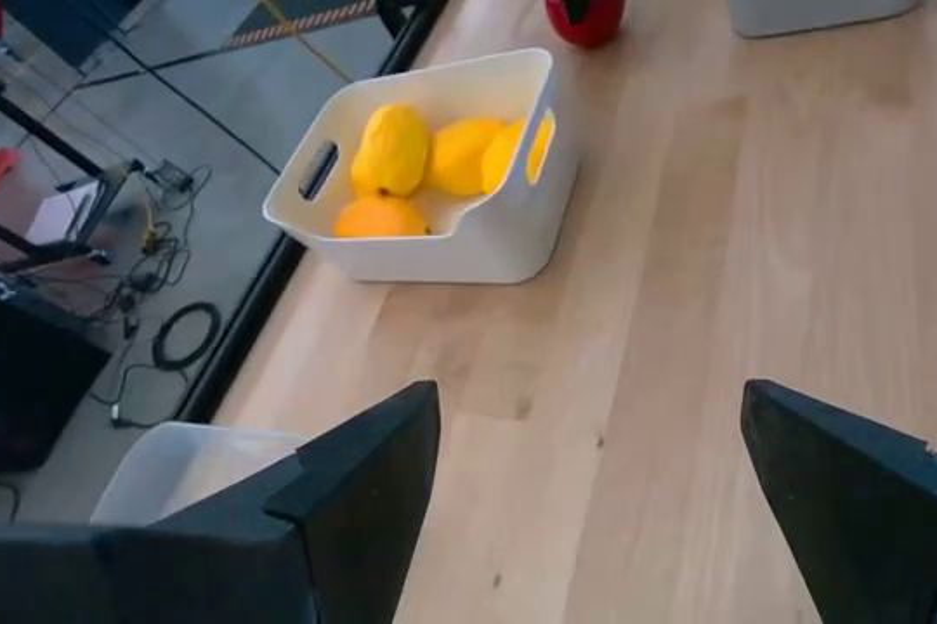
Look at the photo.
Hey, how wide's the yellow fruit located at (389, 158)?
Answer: approximately 0.047 m
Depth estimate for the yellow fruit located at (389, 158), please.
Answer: approximately 0.384 m
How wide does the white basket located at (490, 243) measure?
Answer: approximately 0.217 m
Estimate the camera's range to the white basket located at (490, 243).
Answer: approximately 0.334 m
